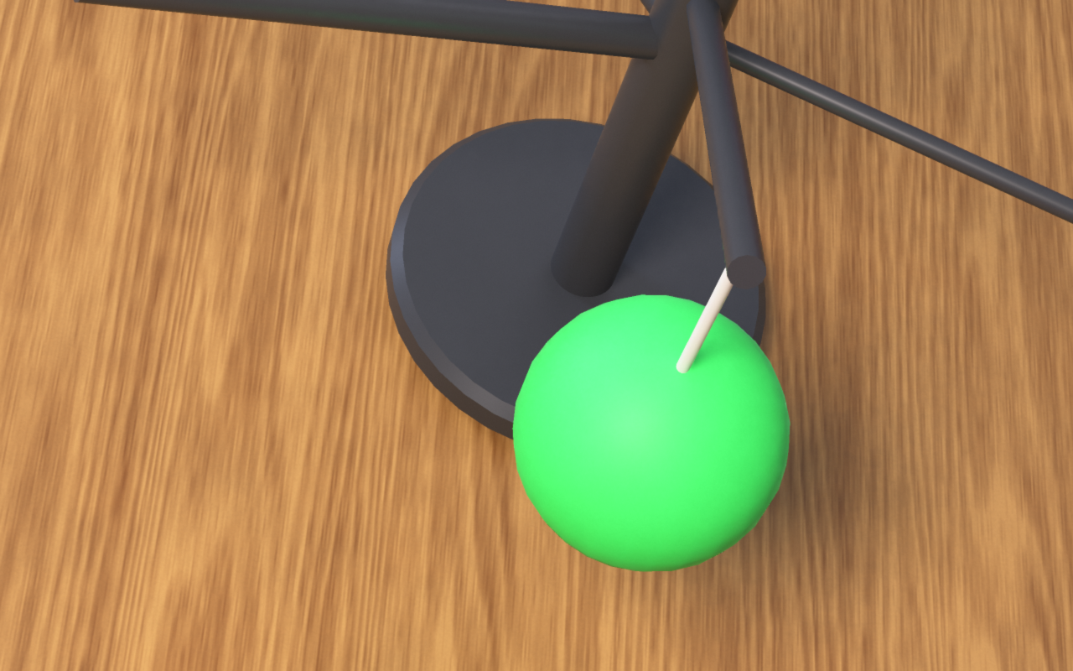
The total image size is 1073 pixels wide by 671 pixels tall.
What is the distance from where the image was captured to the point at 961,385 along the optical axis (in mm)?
748

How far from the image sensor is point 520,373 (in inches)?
27.58

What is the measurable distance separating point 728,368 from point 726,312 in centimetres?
16.8

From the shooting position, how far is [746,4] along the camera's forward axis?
80.8 centimetres

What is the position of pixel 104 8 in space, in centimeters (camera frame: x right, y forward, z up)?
(-12.7, 75.3, 9.6)

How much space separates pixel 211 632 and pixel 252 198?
13.6 cm

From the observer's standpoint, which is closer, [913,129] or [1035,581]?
[913,129]

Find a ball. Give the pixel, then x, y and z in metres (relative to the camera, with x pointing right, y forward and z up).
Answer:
[650, 434], at (0.025, 0.550, -0.021)

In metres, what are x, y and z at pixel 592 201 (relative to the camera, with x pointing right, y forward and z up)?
(0.015, 0.685, 0.036)

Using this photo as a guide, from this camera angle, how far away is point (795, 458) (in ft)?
2.369

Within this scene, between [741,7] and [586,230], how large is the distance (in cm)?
14.4

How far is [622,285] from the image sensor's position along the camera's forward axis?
28.47 inches

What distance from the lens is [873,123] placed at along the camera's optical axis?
62.9 cm

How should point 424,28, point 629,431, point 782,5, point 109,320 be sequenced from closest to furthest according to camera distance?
point 629,431, point 424,28, point 109,320, point 782,5

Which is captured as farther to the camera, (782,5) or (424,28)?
(782,5)

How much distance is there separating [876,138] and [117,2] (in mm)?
299

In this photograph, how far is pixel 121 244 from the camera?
0.711 metres

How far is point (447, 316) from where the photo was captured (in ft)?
2.313
